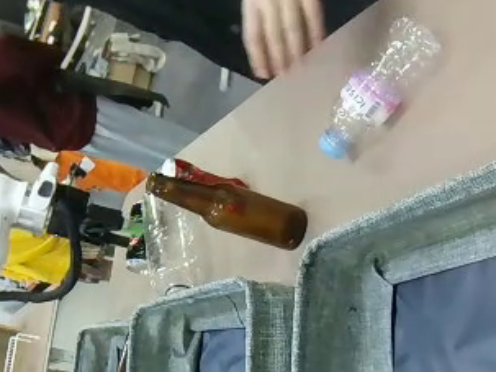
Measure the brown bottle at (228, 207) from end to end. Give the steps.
Physical size ~ 19.4 cm
Edges: (148, 181), (305, 233)
Size in the image = sqrt((305 - 148)**2 + (233 - 181)**2) = 165 px
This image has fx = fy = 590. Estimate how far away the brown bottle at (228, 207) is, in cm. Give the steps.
Depth = focal length * physical size / size in the image = 590 * 19.4 / 165 = 69.4 cm
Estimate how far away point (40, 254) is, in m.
2.72
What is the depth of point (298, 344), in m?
0.51
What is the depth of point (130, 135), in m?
2.33
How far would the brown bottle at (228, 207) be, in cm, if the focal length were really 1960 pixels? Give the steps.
Depth = focal length * physical size / size in the image = 1960 * 19.4 / 165 = 230.4 cm
